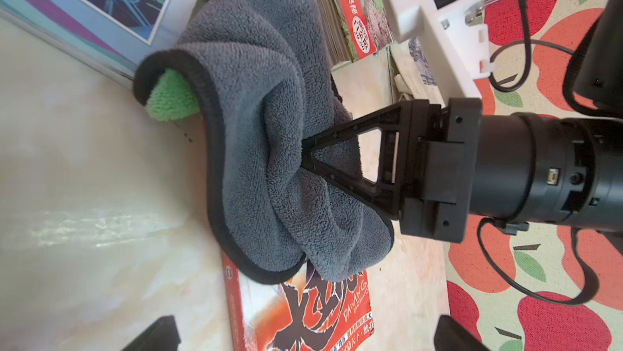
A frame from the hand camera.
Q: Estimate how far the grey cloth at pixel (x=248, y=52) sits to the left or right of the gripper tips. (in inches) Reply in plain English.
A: The left-right offset of the grey cloth at pixel (x=248, y=52) with respect to the end effector is 1.1 in to the left.
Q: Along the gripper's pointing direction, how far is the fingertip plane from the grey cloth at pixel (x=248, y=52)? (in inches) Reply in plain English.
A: Along the tool axis, the grey cloth at pixel (x=248, y=52) sits beyond the tool tip by 3.0 in.
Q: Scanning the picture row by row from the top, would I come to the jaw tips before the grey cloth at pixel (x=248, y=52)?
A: No.
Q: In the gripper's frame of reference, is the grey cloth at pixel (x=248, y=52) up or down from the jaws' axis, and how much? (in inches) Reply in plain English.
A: On the wrist cam picture, the grey cloth at pixel (x=248, y=52) is away from where the fingers aim, vertically, by 3.1 in up.
